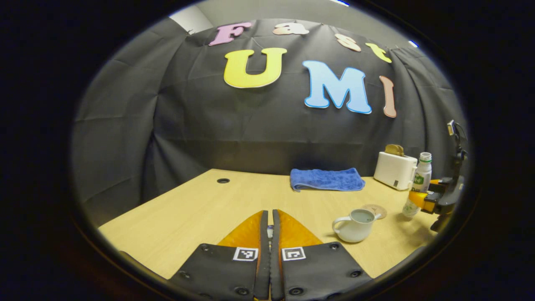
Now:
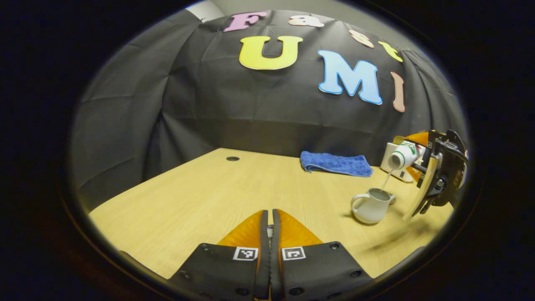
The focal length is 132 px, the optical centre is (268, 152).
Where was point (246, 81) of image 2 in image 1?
[232, 101]
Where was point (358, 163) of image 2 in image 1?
[349, 177]
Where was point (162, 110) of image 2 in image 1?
[154, 131]
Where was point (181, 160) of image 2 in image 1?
[176, 182]
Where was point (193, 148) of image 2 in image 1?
[186, 169]
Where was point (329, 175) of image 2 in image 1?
[318, 193]
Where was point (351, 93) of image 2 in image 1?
[338, 106]
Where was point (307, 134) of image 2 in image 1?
[296, 151]
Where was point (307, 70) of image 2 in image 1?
[293, 84]
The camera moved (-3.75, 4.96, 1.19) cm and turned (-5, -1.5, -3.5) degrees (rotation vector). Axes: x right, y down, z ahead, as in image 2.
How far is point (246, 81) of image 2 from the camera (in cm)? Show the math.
In image 1: (232, 101)
Lens distortion: too large to triangulate
Depth: about 57.1 cm
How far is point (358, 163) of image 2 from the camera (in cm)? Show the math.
In image 1: (349, 177)
Lens distortion: too large to triangulate
Depth: about 52.3 cm
